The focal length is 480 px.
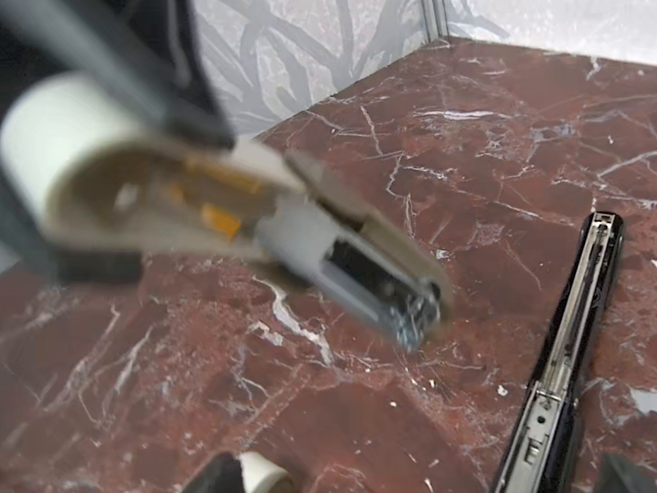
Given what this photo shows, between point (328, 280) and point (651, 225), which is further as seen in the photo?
point (651, 225)

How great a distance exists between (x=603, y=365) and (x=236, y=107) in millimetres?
583

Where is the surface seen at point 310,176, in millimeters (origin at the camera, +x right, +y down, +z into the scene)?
(-4, -16, 118)

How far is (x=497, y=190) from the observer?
0.405m

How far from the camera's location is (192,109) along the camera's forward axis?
0.270 ft

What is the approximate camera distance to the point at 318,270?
12.6cm

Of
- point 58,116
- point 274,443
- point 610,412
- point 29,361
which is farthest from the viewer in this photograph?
point 29,361

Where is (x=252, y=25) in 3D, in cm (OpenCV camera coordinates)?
(-10.1, -28.8, 66.7)

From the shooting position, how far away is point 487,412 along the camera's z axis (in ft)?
0.870

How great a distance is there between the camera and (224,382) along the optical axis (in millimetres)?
353

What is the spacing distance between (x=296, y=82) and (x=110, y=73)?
683mm

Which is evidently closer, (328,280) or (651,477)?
(328,280)

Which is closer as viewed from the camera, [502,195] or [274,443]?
[274,443]

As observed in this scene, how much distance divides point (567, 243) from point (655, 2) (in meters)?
0.359

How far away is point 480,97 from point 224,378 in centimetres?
40.7

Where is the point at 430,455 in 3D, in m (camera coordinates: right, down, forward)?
(0.057, 0.104, 0.261)

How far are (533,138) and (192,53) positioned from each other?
42.0cm

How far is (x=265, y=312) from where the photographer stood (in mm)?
391

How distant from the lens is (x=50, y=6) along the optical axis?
0.078 metres

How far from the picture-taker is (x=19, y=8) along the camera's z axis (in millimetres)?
79

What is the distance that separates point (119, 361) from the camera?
406 millimetres

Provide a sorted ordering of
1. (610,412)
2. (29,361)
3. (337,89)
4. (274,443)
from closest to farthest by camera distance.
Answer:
(610,412) → (274,443) → (29,361) → (337,89)

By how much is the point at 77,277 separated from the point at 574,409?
0.225 m
